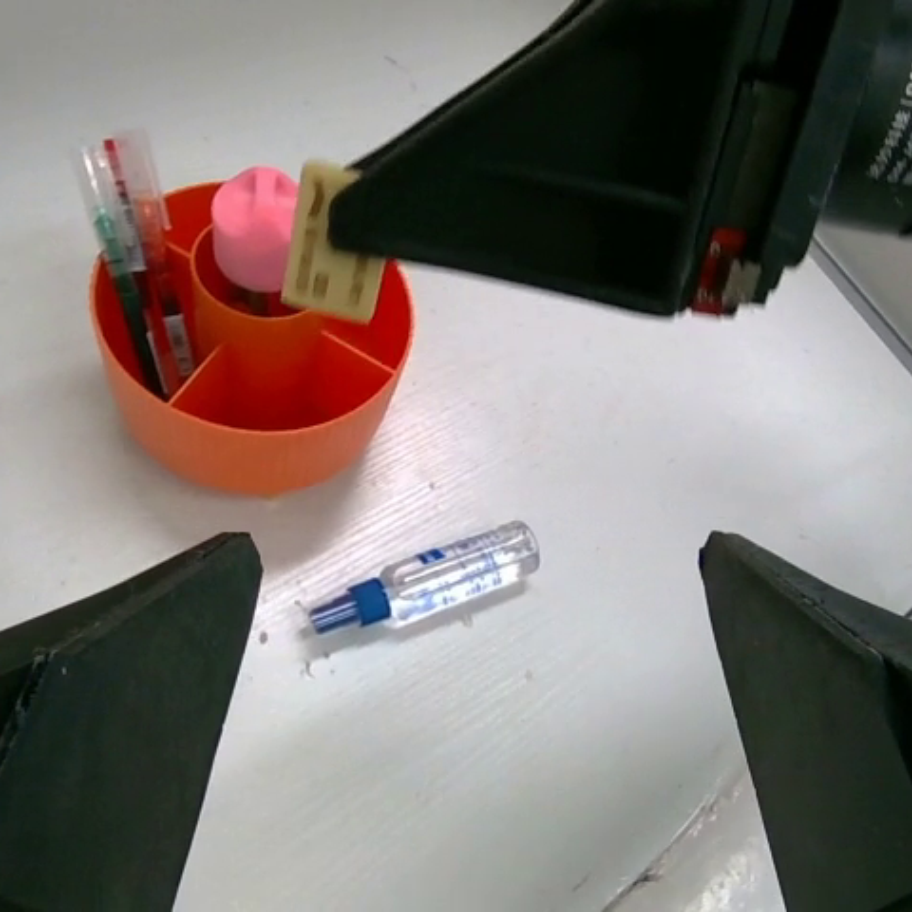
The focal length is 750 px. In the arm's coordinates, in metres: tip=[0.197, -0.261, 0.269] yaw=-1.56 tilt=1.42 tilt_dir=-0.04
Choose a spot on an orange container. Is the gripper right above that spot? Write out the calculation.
Orange container: at (282, 407)
Spot straight below the gripper: (333, 752)
Gap right in the image ≈ -0.049 m
Gap up in the image ≈ 0.156 m
Image right, in the arm's axes = (cos(yaw), sin(yaw)) = (cos(-1.56), sin(-1.56)) = (0.011, -1.000)
Image up, in the arm's axes = (-sin(yaw), cos(yaw)) = (1.000, 0.011)
Move = gap right · image right + gap up · image up = -0.049 · (0.011, -1.000) + 0.156 · (1.000, 0.011) = (0.155, 0.051) m
New position = tip + move = (0.197, -0.261) + (0.155, 0.051) = (0.352, -0.210) m
Distance to move = √(0.155² + 0.051²) = 0.163 m
Lined up (within 0.02 m)? 0.163 ≥ 0.02, so no
